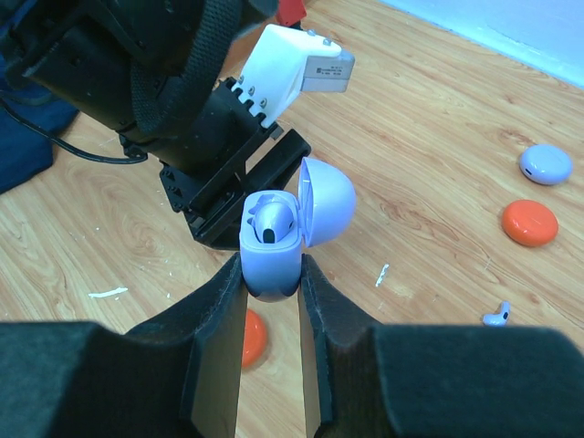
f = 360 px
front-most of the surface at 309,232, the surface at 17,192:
The surface at 309,232
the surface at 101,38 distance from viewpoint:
16.0 cm
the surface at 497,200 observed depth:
37.5 cm
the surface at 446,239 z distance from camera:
34.9 cm
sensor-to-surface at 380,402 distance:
3.6 cm
